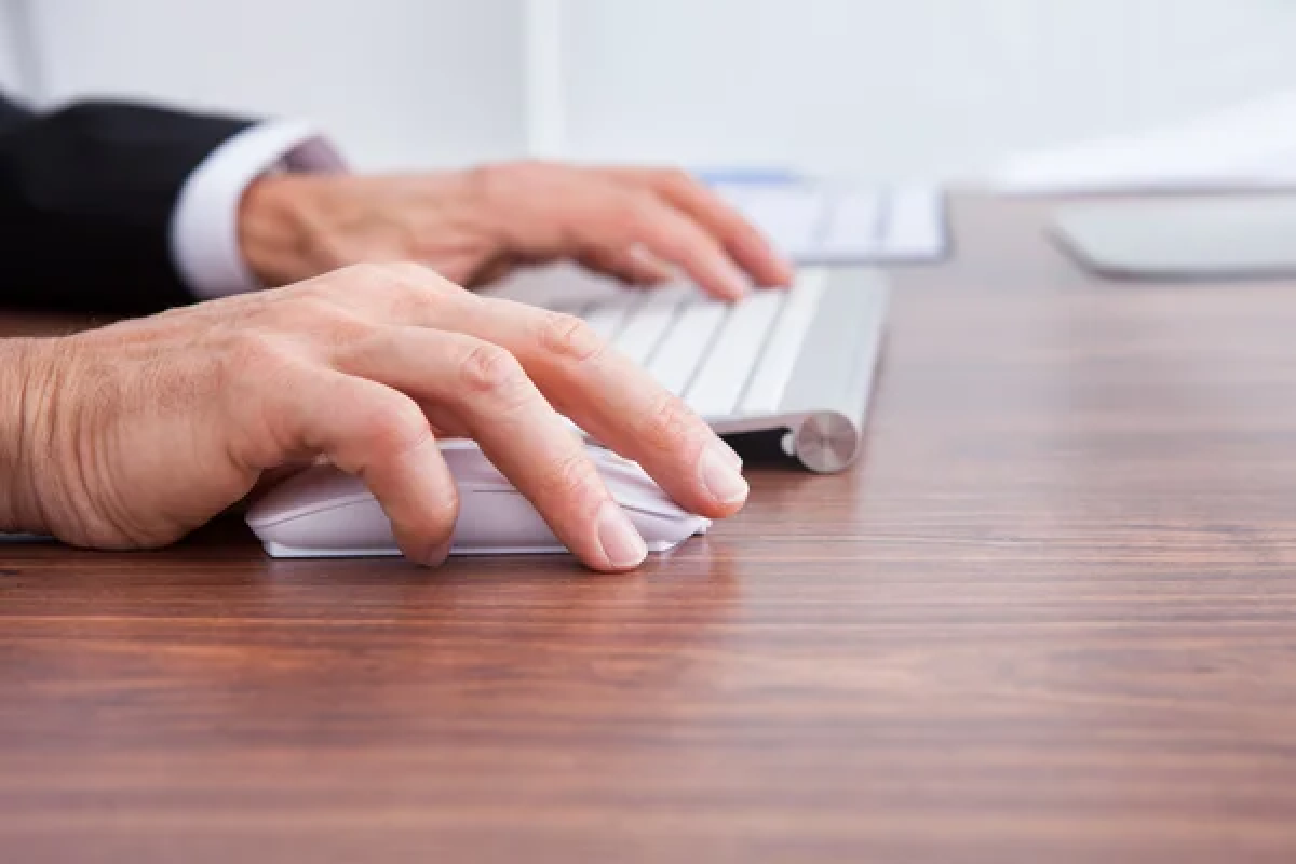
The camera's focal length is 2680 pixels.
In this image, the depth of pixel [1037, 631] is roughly 22.6 inches.
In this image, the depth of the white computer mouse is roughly 24.5 inches.
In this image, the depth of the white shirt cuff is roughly 36.3 inches.
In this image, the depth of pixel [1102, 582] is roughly 23.6 inches.
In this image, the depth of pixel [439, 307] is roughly 25.4 inches.
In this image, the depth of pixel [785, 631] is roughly 22.7 inches.
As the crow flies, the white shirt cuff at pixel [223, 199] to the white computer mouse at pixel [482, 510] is 13.1 inches.
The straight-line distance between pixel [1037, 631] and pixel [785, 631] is 2.1 inches.
